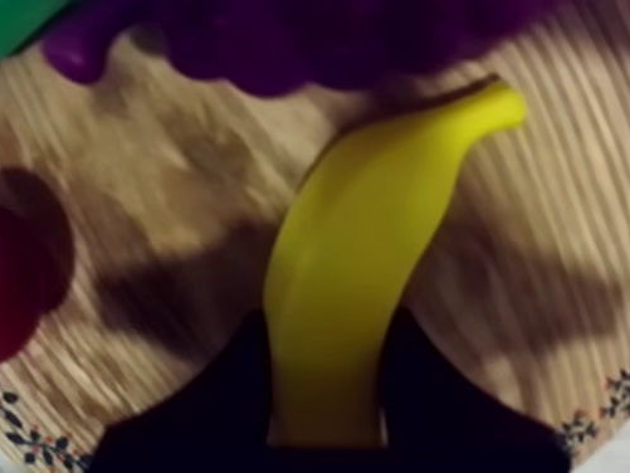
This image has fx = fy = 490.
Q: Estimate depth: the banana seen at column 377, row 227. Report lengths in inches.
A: 4.2in
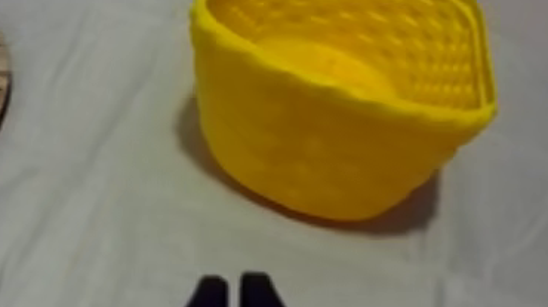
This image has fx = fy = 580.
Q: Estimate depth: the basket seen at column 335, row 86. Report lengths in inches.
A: 10.9in
